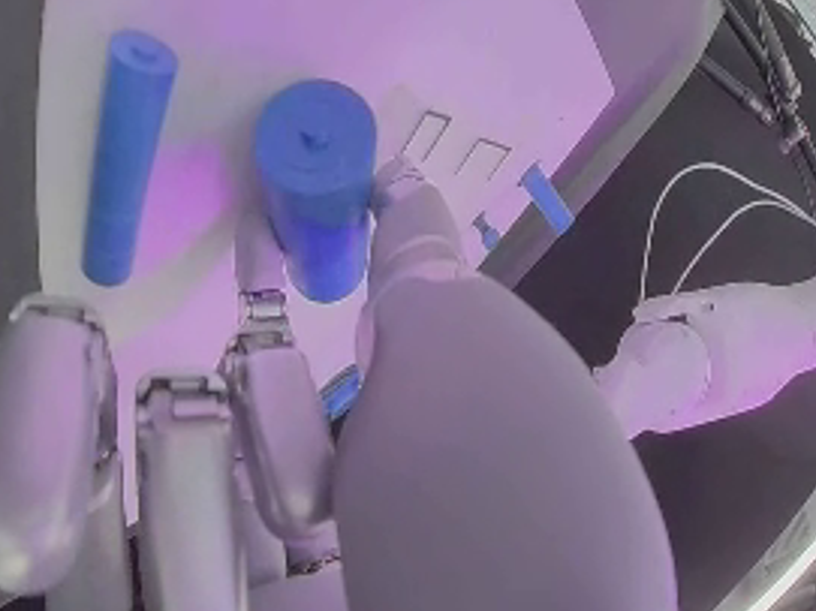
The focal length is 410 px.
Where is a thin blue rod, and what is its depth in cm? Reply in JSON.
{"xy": [121, 148], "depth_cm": 7.1}
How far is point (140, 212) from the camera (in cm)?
8.4
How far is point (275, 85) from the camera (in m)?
0.103
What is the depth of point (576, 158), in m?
0.373
